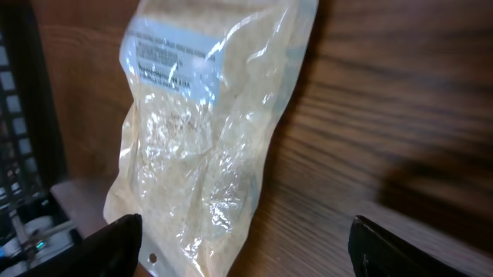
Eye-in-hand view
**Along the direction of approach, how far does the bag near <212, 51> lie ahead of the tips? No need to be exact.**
59 mm

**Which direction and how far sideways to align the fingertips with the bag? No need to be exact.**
Left 16 mm

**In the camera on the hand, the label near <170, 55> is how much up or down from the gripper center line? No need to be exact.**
Up 55 mm

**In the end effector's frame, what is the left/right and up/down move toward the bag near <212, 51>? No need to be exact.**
Left 16 mm; up 59 mm

